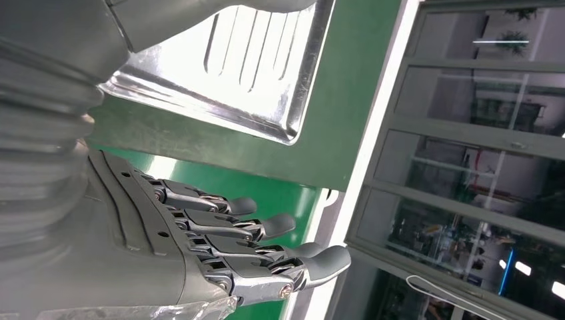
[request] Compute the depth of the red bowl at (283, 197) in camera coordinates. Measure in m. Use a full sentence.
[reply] No red bowl in view, so I can't say.
[request] Locate the steel tray with one point.
[reply] (220, 73)
